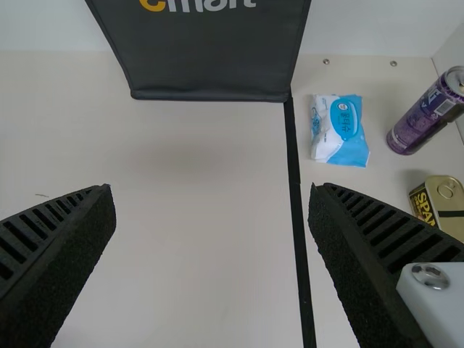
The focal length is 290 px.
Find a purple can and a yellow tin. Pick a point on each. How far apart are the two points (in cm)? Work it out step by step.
Purple can: at (424, 119), depth ≈ 41.6 cm
Yellow tin: at (438, 203), depth ≈ 41.2 cm
Offset across the image ≈ 12.5 cm
Depth offset = 41.6 - 41.2 = 0.4 cm
Distance = √(offset across the image² + depth offset²) = √(12.5² + 0.4²) = 12.5 cm
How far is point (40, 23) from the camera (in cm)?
52.8
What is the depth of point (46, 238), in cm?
7.9
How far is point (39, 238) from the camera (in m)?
0.08
